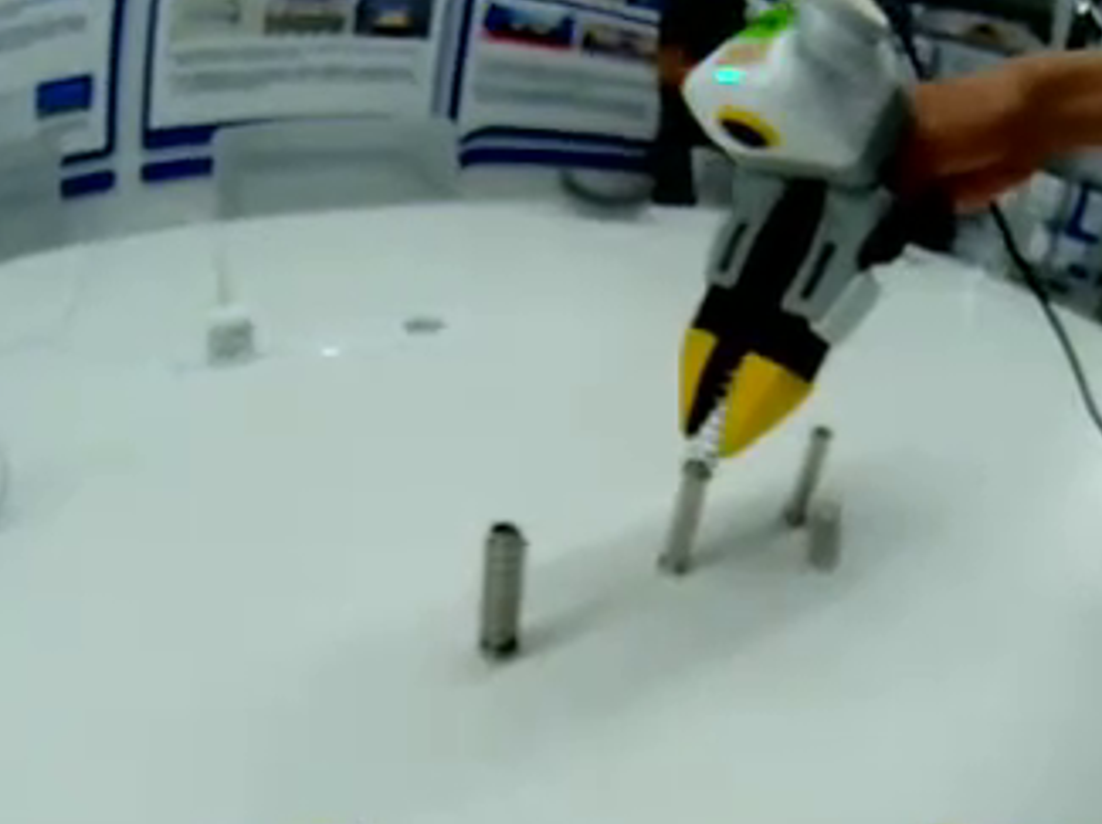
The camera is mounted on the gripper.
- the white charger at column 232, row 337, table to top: 0.040 m
